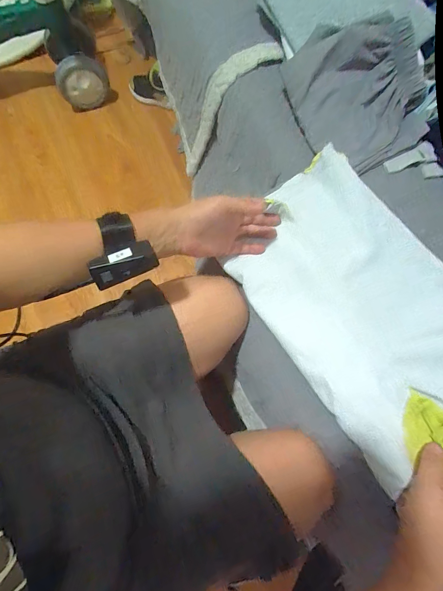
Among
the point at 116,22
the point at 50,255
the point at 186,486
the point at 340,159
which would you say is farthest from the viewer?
the point at 116,22

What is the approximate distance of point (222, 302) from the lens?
0.451m

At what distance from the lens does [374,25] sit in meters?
0.464

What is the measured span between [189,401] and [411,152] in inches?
19.84

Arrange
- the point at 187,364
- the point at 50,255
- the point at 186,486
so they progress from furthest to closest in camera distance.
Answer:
the point at 187,364 > the point at 186,486 > the point at 50,255

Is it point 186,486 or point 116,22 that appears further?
point 116,22

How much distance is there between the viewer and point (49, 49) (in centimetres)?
113.2

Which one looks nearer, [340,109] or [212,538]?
[212,538]

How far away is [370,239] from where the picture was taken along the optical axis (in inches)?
17.94

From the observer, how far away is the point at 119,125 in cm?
106.3

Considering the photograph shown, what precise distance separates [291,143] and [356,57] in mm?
145

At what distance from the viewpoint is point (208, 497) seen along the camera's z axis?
370 mm

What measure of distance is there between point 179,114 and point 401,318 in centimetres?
76.3

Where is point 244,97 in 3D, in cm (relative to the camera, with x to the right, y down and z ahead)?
(4.4, -37.1, 60.2)

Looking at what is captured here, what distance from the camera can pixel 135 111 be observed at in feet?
3.514

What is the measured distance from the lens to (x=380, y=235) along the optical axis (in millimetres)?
456

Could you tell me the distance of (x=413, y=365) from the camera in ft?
1.353

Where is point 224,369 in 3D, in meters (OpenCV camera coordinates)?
(0.008, 0.176, 0.763)

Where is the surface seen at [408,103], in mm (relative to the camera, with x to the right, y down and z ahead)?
(288, -295, 494)

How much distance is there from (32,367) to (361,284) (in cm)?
43.7

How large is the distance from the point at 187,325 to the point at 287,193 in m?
0.260

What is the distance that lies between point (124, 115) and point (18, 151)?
0.389 metres

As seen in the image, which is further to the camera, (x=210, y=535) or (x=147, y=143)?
(x=147, y=143)
